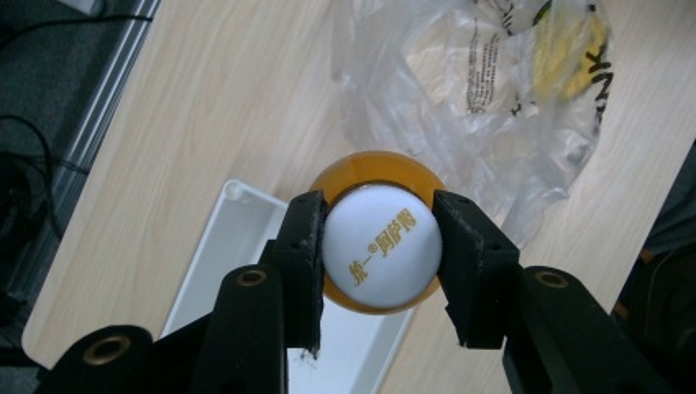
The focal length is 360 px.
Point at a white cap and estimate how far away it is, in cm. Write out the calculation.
Position in the image: (383, 240)
Edges: (373, 305), (390, 187)
Apparent size = √((390 − 373)² + (305 − 187)²) = 119 px
Physical size ≈ 3.0 cm
Distance = focal length × physical size ÷ apparent size = 360 × 3.0 ÷ 119 = 9.1 cm
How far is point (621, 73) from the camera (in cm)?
36.2
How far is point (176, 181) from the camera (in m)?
0.42
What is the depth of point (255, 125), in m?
0.41
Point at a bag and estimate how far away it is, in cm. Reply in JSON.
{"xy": [475, 77], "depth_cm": 37.8}
